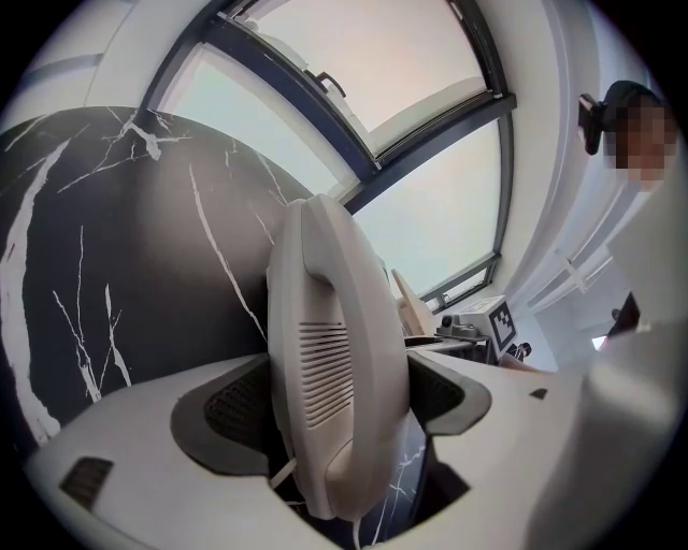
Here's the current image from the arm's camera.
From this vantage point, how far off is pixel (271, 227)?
About 0.186 m from the camera.
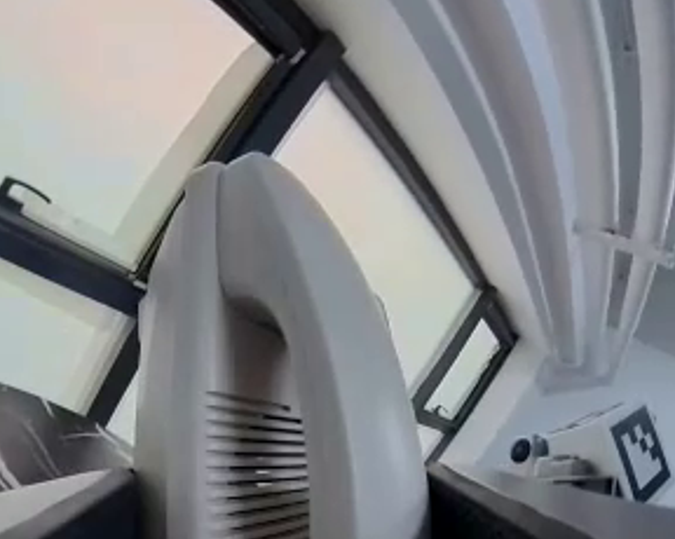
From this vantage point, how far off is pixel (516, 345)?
About 2.657 m from the camera.
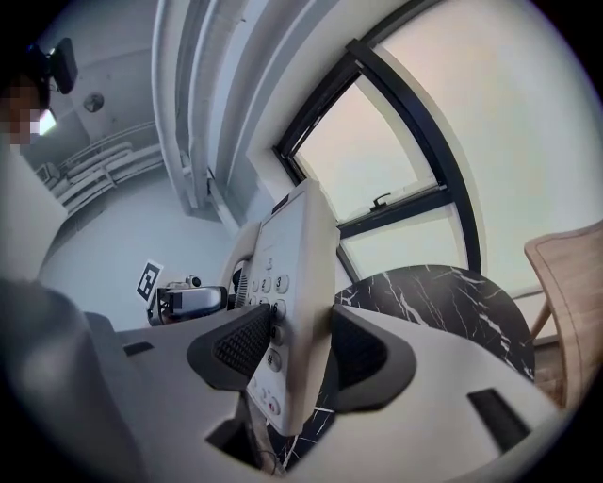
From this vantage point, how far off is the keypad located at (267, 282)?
About 0.113 m from the camera.
